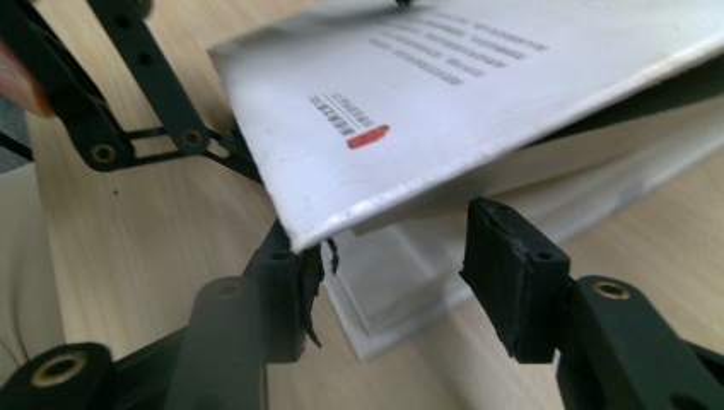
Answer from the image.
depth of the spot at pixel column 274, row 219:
6 inches.
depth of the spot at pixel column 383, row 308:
5 inches.
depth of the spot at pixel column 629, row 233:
6 inches.
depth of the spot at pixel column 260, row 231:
6 inches.
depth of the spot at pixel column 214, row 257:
6 inches.
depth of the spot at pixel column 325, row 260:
6 inches.
